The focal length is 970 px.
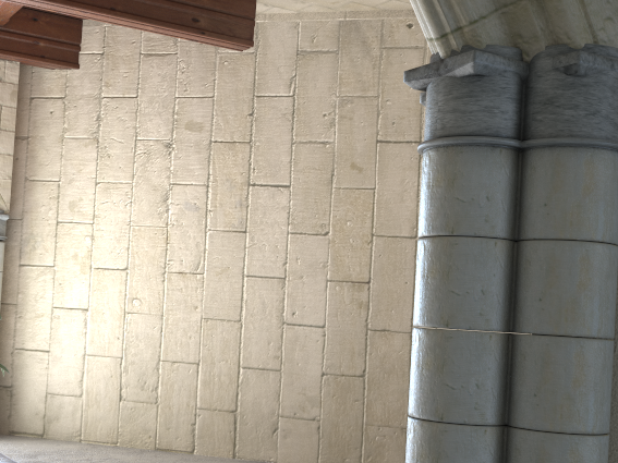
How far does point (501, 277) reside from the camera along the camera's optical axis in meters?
2.44

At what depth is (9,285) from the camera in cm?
757

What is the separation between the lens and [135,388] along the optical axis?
7.27m

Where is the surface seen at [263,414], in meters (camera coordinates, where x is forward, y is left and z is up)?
(7.05, 0.34, -1.35)

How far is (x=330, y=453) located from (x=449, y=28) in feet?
16.2

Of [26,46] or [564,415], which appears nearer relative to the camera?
[564,415]

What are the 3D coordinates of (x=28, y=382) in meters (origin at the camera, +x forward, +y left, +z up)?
(7.45, 2.21, -1.20)

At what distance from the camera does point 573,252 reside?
238 centimetres

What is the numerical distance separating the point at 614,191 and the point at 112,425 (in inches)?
220

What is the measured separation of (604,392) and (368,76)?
197 inches

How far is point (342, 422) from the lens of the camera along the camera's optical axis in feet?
22.7

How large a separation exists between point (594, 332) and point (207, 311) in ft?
16.6

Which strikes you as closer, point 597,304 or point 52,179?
point 597,304

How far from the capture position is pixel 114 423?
727 cm

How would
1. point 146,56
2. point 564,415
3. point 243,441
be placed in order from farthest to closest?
point 146,56 > point 243,441 > point 564,415

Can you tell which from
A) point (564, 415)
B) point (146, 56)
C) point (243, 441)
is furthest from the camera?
point (146, 56)

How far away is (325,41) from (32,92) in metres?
2.40

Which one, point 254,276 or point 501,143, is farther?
point 254,276

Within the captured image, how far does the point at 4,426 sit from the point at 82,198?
6.29 ft

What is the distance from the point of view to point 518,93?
249 centimetres

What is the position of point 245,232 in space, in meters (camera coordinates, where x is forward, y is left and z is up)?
(7.22, 0.47, -0.01)

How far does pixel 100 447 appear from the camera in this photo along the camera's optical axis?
7.14m

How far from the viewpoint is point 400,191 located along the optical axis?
23.0 feet
